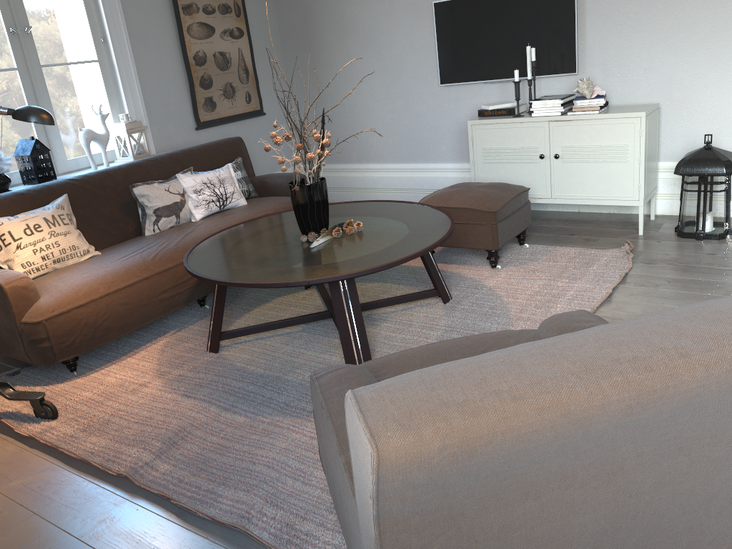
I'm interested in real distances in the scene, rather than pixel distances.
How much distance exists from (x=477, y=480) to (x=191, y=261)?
219 cm

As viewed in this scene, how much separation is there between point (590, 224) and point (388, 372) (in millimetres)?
2973

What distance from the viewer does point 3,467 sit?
2.38m

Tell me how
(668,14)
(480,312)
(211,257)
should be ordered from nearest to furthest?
(211,257) < (480,312) < (668,14)

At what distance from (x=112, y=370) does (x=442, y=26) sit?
11.1 feet

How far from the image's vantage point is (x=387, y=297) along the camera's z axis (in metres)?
3.49

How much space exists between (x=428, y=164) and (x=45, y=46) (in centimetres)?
288

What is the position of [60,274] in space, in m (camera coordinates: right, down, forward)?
(-1.53, 0.02, 3.17)

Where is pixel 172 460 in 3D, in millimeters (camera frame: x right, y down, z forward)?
(-682, 671, 2236)

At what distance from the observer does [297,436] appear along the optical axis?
7.52 ft

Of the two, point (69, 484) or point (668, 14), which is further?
point (668, 14)

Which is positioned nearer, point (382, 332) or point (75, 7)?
point (382, 332)

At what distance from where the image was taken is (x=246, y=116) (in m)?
5.38

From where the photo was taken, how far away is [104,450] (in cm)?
233

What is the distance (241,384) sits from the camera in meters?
2.69

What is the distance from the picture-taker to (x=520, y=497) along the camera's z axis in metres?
1.05

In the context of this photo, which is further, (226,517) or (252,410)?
(252,410)

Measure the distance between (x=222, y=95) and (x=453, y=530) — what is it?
4.69 meters

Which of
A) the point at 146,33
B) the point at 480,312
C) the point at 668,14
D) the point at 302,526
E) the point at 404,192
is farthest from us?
the point at 404,192

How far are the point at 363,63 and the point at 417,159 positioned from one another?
0.91 meters

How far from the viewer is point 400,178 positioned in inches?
213

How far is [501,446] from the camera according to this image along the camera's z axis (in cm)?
95

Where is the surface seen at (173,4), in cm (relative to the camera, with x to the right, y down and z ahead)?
(-142, -196, 468)
